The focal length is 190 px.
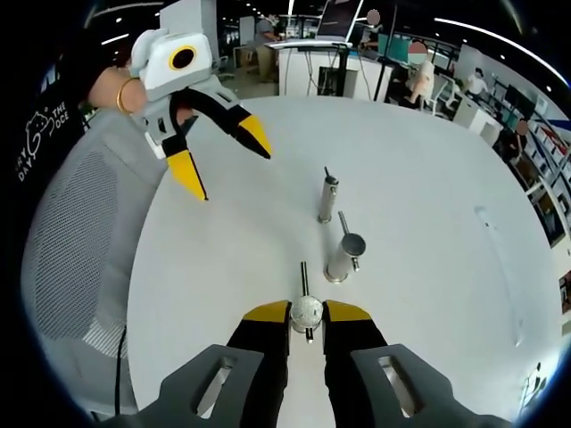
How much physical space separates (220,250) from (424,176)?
347mm

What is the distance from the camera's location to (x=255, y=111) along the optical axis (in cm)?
39.6

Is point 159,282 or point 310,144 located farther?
point 310,144

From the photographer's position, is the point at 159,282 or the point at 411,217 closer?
the point at 159,282

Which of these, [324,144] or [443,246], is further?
[324,144]

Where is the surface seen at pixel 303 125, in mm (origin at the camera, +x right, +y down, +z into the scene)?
(14, -187, 353)

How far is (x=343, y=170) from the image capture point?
27.5 centimetres

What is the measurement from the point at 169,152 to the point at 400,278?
262mm

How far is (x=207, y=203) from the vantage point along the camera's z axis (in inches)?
9.18

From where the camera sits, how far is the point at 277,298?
170mm

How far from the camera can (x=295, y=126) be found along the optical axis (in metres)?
0.350

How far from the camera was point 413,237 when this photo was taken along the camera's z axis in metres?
0.210

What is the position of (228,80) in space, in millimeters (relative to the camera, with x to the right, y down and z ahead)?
(-1398, -2803, 2939)

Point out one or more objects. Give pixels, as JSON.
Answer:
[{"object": "cotter pin", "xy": [305, 278]}]

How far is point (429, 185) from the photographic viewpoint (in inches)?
10.59

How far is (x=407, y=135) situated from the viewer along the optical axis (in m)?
0.368

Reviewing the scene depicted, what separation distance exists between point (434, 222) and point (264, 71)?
348.1 cm

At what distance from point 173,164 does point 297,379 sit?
8.52 inches
